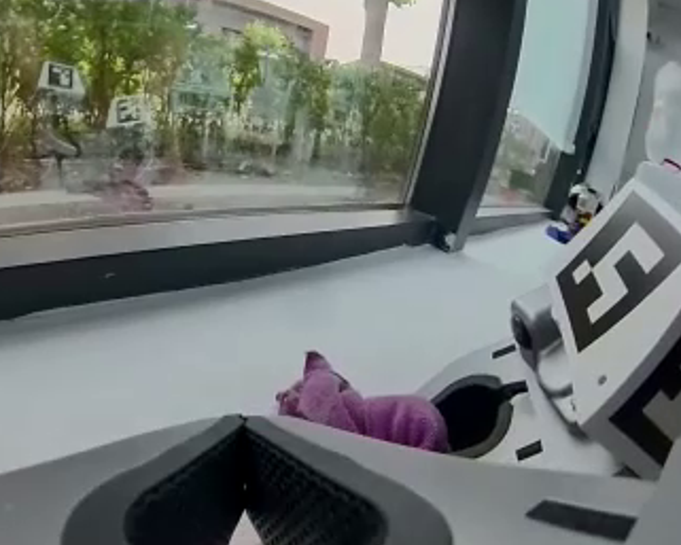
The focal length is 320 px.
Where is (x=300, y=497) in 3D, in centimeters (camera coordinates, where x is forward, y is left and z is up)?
(7.6, 0.7, -6.0)

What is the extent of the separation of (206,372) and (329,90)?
0.427 m

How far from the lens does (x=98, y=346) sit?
0.202 m

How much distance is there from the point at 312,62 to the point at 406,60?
8.73 inches

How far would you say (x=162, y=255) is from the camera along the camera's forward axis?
0.266 meters

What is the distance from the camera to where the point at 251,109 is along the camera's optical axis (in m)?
0.372

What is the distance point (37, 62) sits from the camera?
0.578ft

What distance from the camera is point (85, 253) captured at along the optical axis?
214 millimetres

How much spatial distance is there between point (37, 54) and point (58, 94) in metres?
0.046

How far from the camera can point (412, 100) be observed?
0.591 meters

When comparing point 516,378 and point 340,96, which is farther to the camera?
point 340,96

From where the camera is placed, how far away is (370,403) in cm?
17.6

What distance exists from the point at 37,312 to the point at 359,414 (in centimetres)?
27.1

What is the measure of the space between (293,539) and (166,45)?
409 millimetres

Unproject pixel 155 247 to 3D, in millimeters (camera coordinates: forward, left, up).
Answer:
(261, 169, 24)

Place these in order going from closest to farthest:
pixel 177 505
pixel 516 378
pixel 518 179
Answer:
pixel 177 505 < pixel 516 378 < pixel 518 179

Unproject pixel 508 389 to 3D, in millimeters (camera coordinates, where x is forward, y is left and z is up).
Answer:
(159, -86, -57)

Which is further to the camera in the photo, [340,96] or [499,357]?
[340,96]

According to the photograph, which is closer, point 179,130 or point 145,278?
point 145,278

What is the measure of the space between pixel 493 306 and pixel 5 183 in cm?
65.4

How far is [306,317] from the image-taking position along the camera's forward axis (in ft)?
1.104

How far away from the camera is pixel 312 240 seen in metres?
0.414

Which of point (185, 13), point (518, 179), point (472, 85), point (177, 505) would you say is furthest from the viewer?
point (518, 179)
